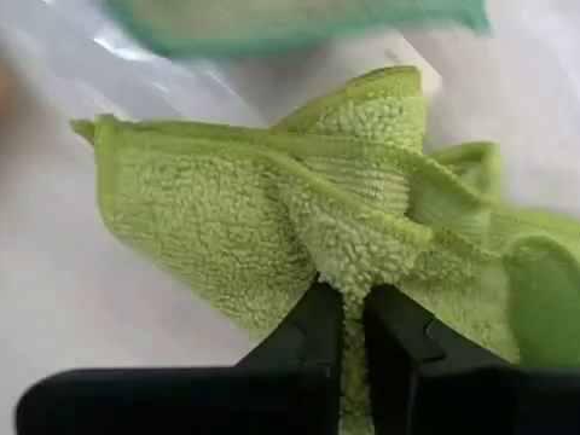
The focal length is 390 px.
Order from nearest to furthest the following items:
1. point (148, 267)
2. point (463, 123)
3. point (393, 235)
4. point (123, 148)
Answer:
1. point (393, 235)
2. point (123, 148)
3. point (463, 123)
4. point (148, 267)

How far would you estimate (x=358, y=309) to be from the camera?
0.297ft

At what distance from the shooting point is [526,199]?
13.4 cm

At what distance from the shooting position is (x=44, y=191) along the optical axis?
171mm

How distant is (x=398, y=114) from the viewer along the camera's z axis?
0.318 ft

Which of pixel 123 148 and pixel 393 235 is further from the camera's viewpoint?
pixel 123 148

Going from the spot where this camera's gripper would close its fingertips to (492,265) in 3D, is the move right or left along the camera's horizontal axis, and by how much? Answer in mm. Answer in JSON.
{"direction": "right", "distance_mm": 45}

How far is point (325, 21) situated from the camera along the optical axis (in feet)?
0.472

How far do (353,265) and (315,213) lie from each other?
0.61 inches

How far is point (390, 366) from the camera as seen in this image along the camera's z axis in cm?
7.0

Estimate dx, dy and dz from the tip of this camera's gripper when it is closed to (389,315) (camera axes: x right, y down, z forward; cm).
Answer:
(0.3, 0.0, -3.3)

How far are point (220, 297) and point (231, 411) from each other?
7.7 cm

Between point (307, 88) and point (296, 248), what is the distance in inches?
2.81

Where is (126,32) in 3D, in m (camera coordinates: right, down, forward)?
(-0.065, -0.074, 0.160)

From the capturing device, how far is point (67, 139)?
16.7 cm

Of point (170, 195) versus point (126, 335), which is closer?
point (170, 195)

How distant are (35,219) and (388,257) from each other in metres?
0.154

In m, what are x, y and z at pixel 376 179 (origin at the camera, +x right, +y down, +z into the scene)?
(0.021, -0.009, 0.095)

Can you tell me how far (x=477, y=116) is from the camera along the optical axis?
0.446ft

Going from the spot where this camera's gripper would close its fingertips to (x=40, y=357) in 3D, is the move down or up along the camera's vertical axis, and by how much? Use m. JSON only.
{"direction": "down", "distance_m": 0.042}

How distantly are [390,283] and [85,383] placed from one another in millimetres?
70

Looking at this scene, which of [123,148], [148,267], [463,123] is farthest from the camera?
[148,267]

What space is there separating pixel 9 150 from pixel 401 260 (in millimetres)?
171

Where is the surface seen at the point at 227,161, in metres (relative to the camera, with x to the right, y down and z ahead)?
(-0.016, -0.015, 0.106)

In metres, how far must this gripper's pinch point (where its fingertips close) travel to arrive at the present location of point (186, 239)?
0.047

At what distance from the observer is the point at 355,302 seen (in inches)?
3.52

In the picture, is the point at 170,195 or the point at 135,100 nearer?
the point at 170,195
